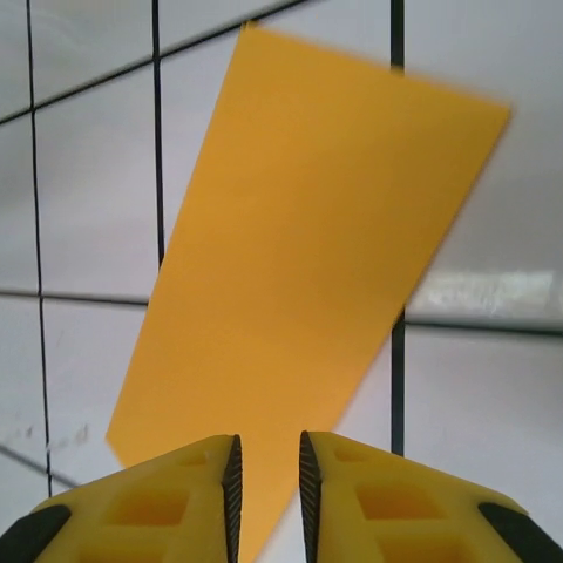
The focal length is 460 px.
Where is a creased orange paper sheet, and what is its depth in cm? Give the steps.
Position in the image: (338, 164)
Opposite edges: (244, 458), (378, 64)
Size in pixels = sqrt((378 - 244)^2 + (458 - 64)^2) = 416 px
Physical size ≈ 13.9 cm
Depth = focal length * physical size / size in pixels = 460 * 13.9 / 416 = 15.4 cm
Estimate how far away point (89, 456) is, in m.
0.233
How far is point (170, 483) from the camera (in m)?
0.070
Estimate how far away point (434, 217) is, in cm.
12.5
